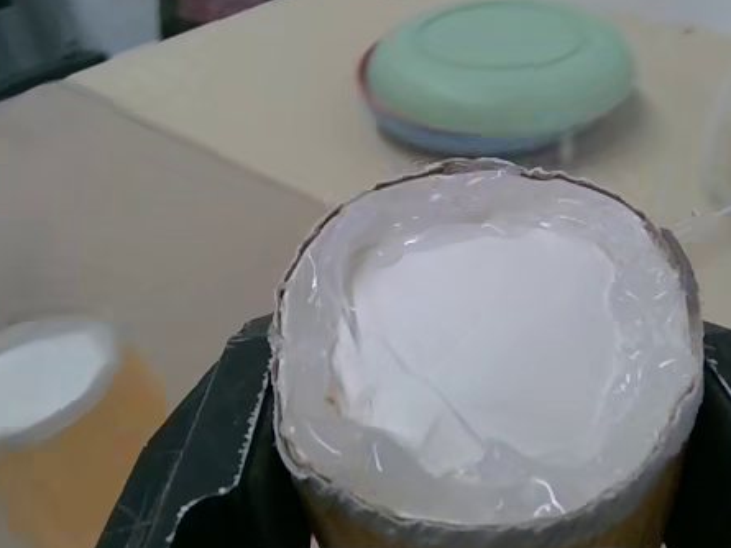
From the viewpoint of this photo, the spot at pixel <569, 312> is 0.07 m away.
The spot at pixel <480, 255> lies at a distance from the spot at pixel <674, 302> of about 0.02 m.
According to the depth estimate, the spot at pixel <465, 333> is 0.07 m from the camera.
